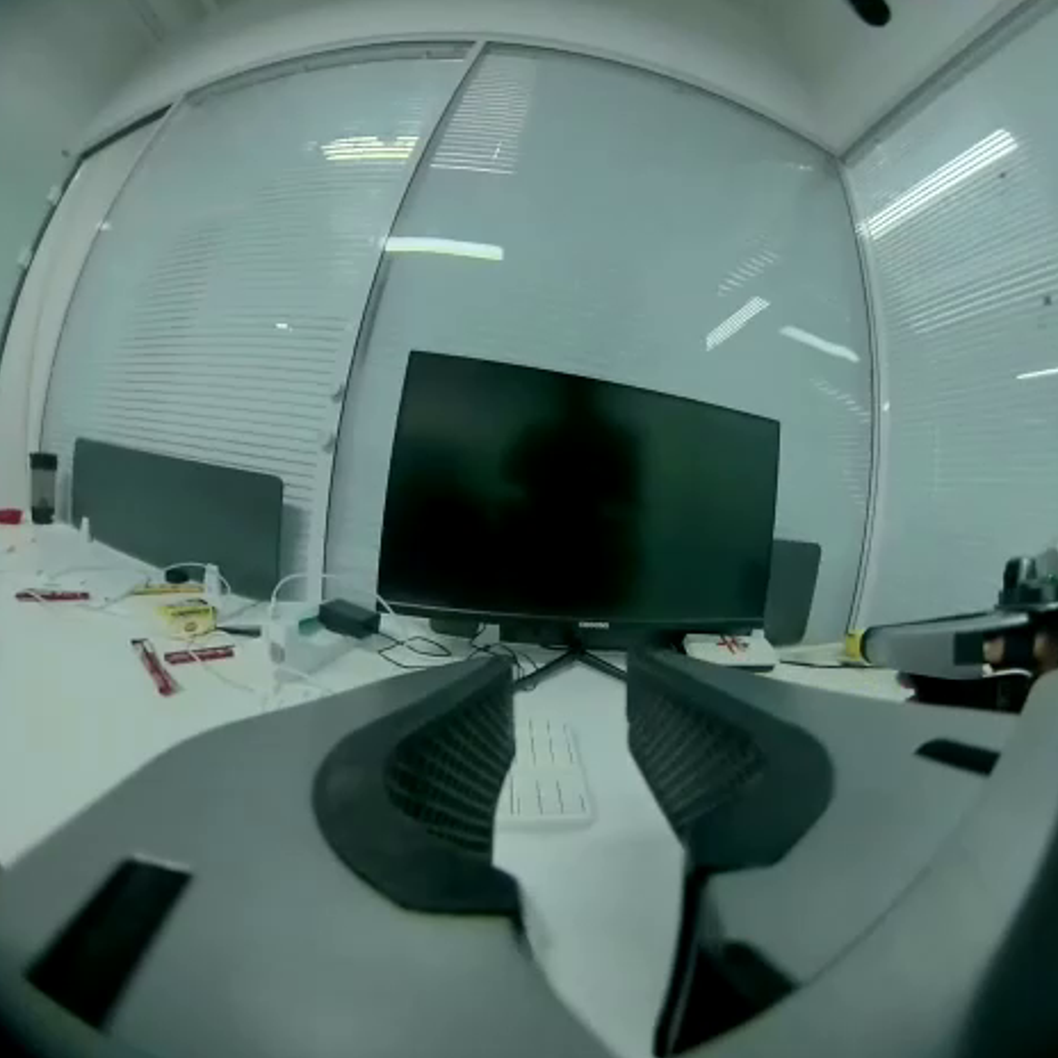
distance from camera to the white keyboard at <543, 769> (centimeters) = 28.0
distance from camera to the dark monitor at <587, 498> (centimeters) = 47.8
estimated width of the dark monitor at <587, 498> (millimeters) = 355
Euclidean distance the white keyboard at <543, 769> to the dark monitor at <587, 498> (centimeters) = 33.1
